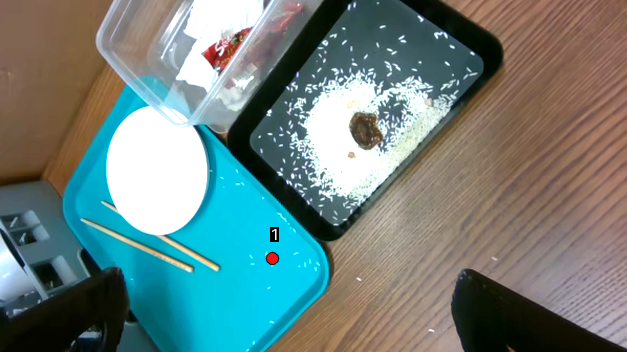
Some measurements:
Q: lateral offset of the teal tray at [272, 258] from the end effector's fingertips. 2.4 cm left
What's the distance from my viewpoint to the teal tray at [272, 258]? ~44.9 cm
